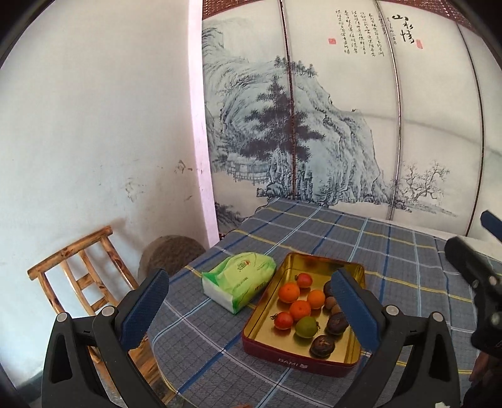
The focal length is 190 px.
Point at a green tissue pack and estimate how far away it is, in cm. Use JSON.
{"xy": [240, 280], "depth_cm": 33.7}
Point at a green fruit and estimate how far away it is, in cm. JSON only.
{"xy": [306, 327], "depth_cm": 25.6}
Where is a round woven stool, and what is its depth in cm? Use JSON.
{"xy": [171, 256], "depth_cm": 91.6}
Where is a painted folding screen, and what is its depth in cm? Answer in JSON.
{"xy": [345, 126], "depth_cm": 69.7}
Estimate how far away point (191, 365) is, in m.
0.222
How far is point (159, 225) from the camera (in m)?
0.955
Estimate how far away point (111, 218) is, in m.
0.709
